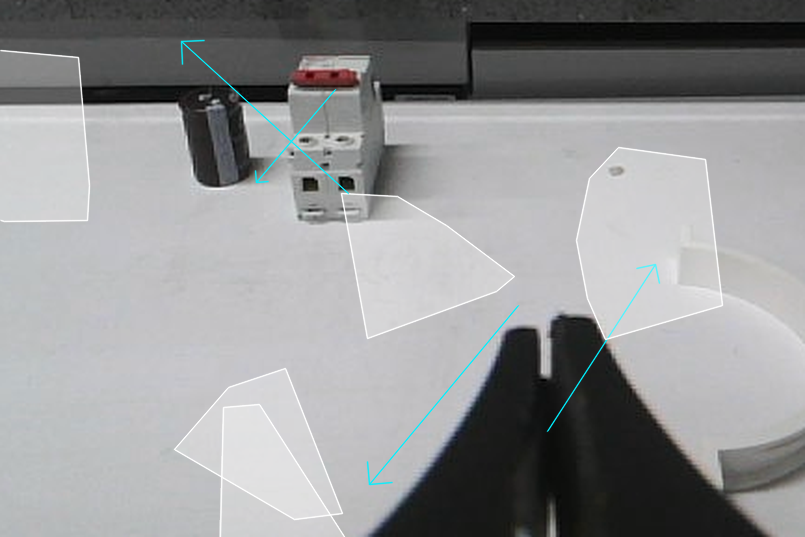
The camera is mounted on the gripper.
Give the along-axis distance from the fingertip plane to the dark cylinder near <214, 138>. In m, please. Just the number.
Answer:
0.35
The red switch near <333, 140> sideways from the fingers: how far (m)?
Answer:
left 0.11
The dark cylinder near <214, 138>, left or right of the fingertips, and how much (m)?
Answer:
left 0.18
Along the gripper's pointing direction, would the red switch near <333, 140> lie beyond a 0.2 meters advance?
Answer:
yes
